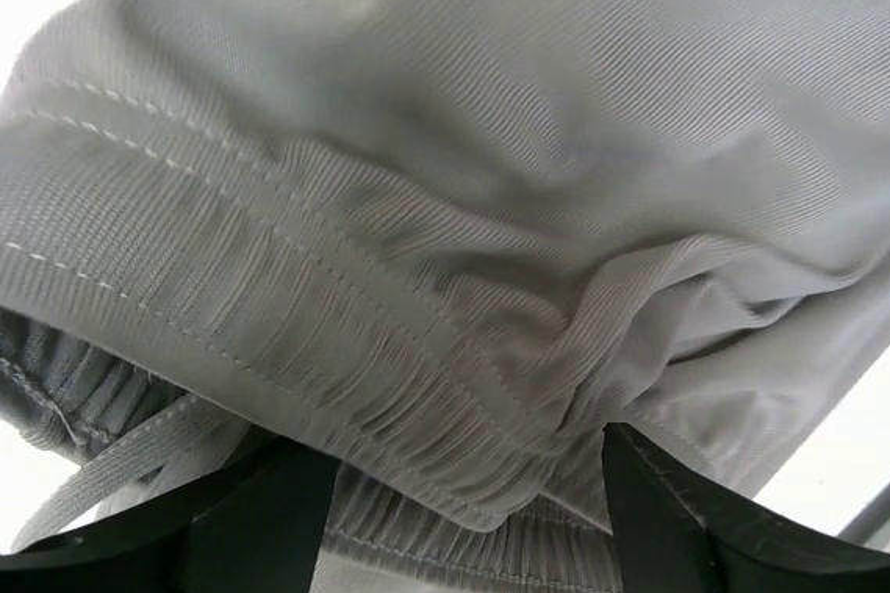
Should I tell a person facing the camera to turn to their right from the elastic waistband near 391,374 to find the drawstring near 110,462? Yes
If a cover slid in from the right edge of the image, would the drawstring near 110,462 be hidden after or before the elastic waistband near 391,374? After
